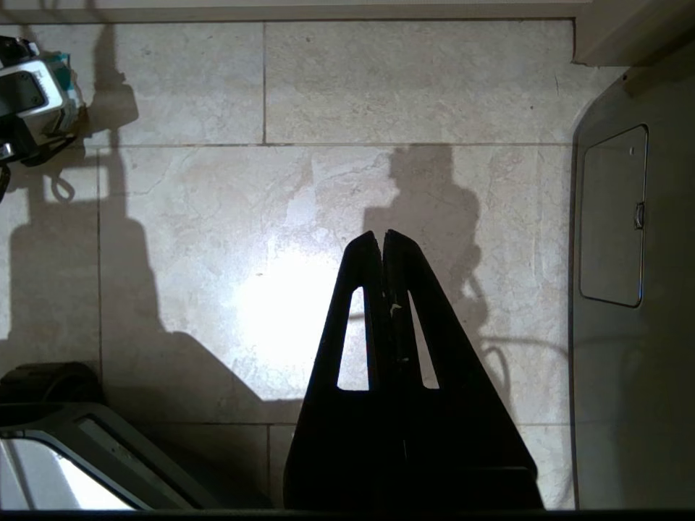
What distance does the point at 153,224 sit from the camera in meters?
0.553

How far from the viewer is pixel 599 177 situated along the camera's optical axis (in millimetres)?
484

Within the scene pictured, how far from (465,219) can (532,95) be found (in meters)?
0.163

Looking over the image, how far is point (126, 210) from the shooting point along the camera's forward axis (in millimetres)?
553

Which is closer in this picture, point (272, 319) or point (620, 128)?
point (620, 128)

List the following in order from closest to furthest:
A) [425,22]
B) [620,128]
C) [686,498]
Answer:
1. [686,498]
2. [620,128]
3. [425,22]

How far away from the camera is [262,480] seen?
1.846ft

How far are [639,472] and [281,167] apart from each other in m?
0.477

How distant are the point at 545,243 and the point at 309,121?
1.025 feet

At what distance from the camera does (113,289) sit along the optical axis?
55.6cm

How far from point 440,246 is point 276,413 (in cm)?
27.9

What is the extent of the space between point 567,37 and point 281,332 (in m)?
0.480

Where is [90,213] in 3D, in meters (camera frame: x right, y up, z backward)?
(-0.306, 0.056, -0.553)

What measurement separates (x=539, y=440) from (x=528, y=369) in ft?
0.290

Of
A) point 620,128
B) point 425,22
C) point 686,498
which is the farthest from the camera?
point 425,22

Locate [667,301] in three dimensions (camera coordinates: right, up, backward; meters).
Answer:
(0.264, -0.034, -0.386)

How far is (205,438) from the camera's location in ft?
1.839

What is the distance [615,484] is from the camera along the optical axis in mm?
469

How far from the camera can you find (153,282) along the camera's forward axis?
55.5cm

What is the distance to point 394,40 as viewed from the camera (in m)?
0.544

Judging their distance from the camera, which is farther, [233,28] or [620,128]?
[233,28]

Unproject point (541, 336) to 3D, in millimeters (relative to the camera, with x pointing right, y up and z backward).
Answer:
(231, -91, -559)

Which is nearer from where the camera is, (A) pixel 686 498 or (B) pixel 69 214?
(A) pixel 686 498
